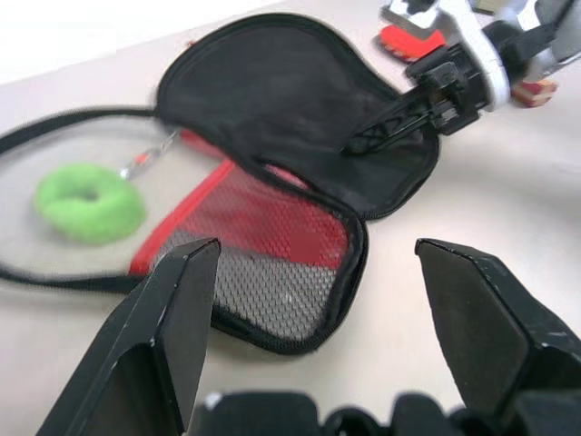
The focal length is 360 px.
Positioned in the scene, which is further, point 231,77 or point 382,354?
point 231,77

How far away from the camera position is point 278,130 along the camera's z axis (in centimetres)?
32.9

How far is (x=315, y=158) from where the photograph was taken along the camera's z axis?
309 millimetres

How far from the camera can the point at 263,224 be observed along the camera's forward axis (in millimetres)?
249

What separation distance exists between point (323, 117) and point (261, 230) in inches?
6.19

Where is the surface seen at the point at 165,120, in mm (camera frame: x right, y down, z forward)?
(-117, -94, 335)

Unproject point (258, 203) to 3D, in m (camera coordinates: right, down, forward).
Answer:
(-0.023, -0.013, 0.263)

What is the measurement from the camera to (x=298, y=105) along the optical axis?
35.8cm

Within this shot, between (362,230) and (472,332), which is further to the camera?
(362,230)

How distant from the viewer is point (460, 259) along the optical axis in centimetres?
8.2

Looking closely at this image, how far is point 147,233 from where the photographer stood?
24.5cm

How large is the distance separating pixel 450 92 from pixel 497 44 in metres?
0.04

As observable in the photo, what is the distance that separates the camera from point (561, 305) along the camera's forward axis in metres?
0.24

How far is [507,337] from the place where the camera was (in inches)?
2.53

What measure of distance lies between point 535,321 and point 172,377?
6.5 cm

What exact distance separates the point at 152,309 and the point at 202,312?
0.067 feet

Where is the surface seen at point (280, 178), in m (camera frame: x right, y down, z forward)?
(-0.008, -0.032, 0.279)

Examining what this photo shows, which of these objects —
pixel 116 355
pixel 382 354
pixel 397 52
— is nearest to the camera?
pixel 116 355

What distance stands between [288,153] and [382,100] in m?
0.14

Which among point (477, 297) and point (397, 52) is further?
point (397, 52)

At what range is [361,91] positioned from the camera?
0.39m

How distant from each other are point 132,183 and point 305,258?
0.15 metres

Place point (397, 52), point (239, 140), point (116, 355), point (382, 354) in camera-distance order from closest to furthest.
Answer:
point (116, 355), point (382, 354), point (239, 140), point (397, 52)
